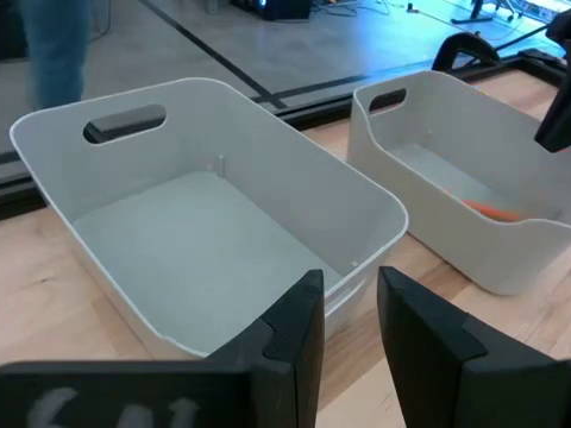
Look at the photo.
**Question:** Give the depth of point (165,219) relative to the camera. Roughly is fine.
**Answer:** approx. 29 cm

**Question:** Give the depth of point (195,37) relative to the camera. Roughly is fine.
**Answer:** approx. 268 cm

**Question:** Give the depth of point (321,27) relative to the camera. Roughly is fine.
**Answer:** approx. 316 cm

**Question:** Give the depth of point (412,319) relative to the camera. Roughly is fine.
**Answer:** approx. 8 cm

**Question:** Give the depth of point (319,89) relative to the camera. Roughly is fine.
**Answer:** approx. 234 cm

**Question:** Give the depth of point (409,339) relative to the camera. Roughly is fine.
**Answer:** approx. 8 cm

